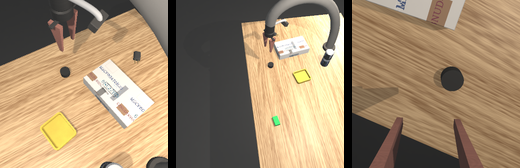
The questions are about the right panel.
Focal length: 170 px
Depth comparison between the cylinder at (452, 78) and pixel (422, 164): which is farther? Return JSON.
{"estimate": "pixel (422, 164)"}
Report the depth value at pixel (423, 109). In cm, please. Return JSON.
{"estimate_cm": 33.2}
Out of pixel (512, 100) and pixel (401, 24), which one is the farther away? Return JSON.
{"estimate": "pixel (512, 100)"}
